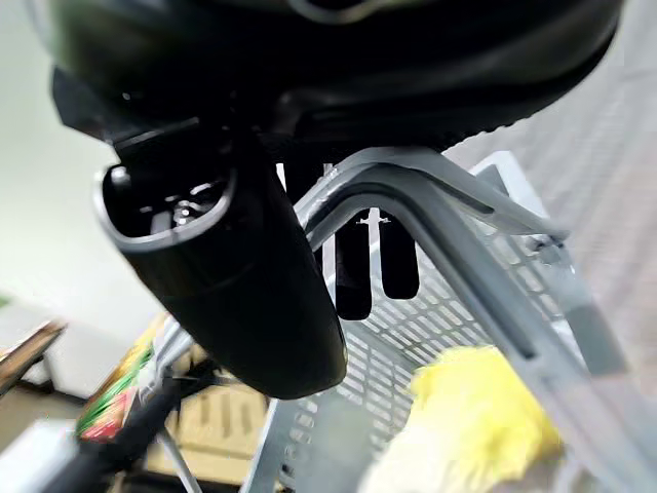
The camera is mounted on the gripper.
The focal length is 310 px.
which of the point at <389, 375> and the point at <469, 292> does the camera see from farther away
the point at <389, 375>
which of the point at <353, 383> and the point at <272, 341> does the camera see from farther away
the point at <353, 383>
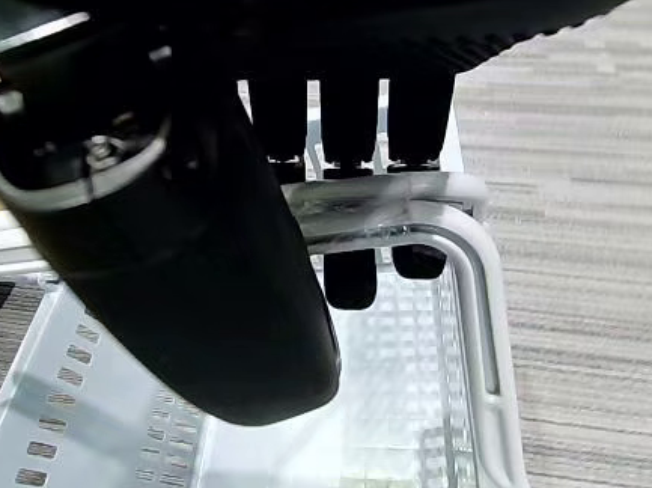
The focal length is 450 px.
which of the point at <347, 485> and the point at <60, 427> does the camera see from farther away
the point at <347, 485>
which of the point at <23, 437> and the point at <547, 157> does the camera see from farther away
the point at <547, 157>
